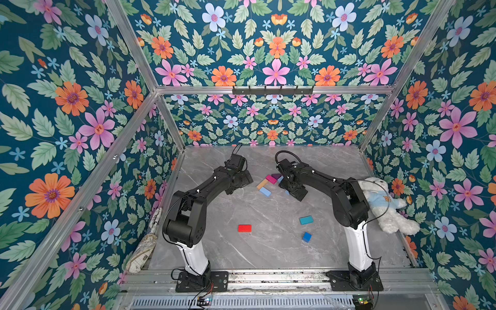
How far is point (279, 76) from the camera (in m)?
0.910
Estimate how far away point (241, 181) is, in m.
0.841
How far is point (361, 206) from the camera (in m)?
0.576
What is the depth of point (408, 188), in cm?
89.4
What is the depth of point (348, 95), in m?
0.992
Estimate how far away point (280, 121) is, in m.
1.120
